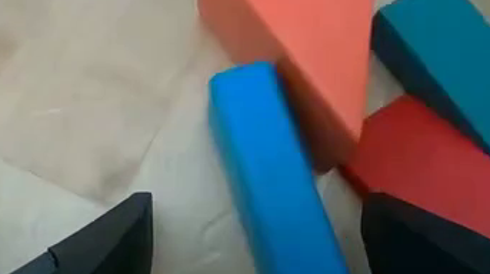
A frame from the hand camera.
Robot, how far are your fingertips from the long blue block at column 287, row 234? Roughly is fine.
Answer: 0.02 metres
